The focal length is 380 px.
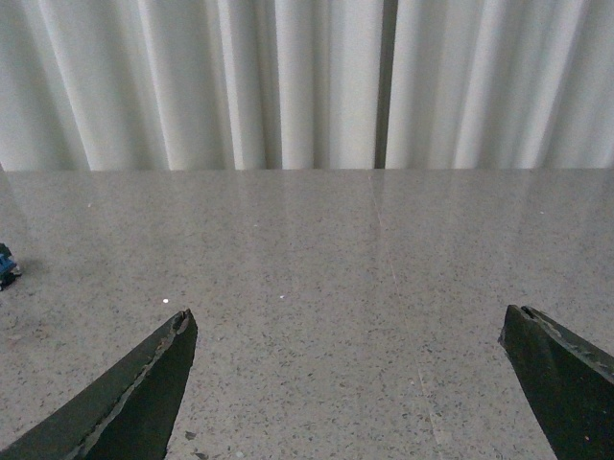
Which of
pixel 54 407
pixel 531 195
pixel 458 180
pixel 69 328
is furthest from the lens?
pixel 458 180

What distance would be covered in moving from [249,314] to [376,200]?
277 millimetres

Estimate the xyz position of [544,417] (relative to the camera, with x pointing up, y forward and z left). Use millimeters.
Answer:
(-42, 86, -54)

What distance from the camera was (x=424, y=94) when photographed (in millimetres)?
615

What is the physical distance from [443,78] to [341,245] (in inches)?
14.38

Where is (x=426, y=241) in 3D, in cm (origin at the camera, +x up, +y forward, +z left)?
(-0.7, 44.1, -13.8)

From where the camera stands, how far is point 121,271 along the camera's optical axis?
1.301 ft

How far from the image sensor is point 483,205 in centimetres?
52.1

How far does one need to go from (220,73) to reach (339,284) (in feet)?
1.454

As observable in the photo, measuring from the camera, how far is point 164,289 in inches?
14.47

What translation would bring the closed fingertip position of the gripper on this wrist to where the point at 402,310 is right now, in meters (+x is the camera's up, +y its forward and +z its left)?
(-0.044, 0.237, -0.076)

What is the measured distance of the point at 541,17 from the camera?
1.832 ft

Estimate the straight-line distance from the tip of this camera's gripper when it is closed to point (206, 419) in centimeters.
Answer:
19.2

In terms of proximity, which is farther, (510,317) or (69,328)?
(69,328)

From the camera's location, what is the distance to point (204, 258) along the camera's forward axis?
41.6cm

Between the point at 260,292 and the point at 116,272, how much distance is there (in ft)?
0.519

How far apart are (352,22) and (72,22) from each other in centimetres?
41.8

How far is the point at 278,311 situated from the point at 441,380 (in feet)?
0.470

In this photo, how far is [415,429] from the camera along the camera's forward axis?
239 millimetres

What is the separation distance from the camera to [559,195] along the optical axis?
54.7 cm

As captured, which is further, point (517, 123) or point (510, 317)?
point (517, 123)

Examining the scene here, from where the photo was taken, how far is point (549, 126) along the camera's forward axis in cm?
62.2

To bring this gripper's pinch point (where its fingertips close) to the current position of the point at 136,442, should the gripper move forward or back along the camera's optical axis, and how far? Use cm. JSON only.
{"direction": "back", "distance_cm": 2.8}

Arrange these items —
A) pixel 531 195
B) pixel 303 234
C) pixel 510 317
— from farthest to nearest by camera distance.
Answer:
pixel 531 195 > pixel 303 234 > pixel 510 317

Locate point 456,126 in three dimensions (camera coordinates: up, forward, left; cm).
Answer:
(18.3, 64.0, -25.0)

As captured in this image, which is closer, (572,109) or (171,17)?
(171,17)

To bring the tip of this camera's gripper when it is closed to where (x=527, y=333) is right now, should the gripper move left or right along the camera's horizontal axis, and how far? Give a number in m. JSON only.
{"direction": "right", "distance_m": 0.044}
